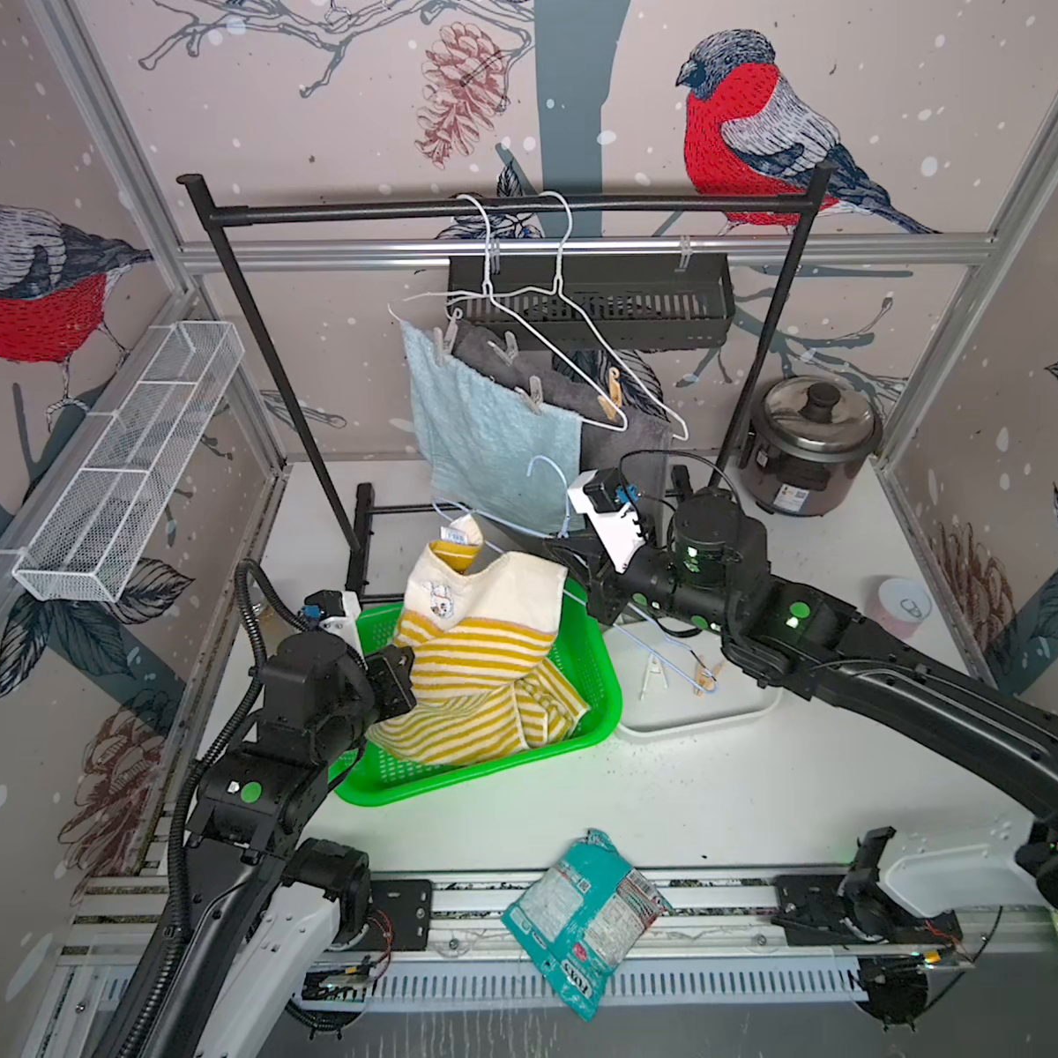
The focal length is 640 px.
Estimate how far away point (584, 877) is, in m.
0.745
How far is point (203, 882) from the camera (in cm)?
46.2
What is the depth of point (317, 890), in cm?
63.9
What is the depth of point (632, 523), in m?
0.571
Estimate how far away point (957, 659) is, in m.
0.958
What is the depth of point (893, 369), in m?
1.139
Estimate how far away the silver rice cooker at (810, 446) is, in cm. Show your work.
Edges: (800, 518), (821, 375)
True span: about 23.7 cm
Apparent span = sqrt((821 - 800)^2 + (518 - 375)^2) = 145 px
Distance from the camera = focal length * true span / apparent span = 640 * 23.7 / 145 = 104.6 cm
